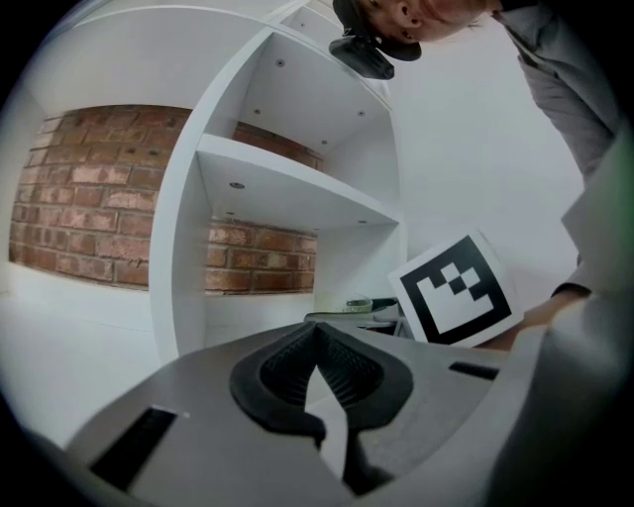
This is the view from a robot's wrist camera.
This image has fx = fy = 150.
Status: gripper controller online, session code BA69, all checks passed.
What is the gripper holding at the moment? The gripper doesn't appear to be holding anything.
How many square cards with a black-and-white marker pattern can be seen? One.
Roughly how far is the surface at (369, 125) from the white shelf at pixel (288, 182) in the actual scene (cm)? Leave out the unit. 30
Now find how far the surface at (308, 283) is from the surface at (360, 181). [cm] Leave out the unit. 32
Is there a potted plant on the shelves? No, there isn't.
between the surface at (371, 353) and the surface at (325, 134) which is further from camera surface at (325, 134)
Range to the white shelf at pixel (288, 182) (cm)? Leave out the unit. 11
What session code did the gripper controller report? The gripper controller reported session code BA69.
